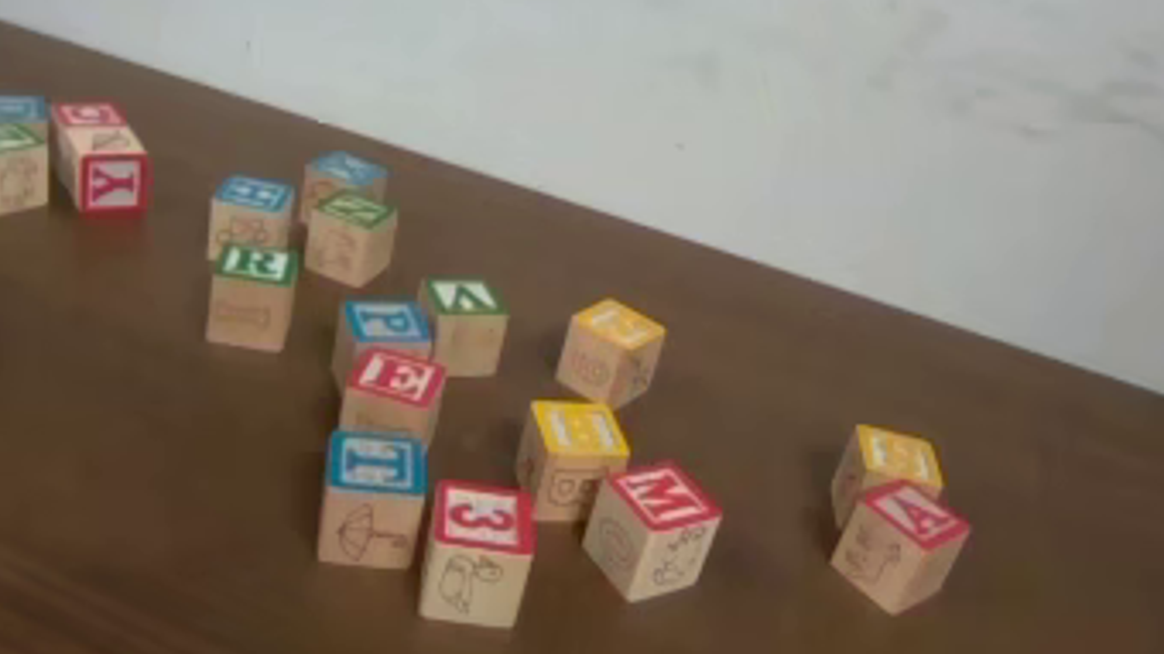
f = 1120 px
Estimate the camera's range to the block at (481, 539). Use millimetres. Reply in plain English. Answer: The block at (481, 539) appears at a camera distance of 330 millimetres.
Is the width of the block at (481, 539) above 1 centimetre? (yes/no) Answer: yes
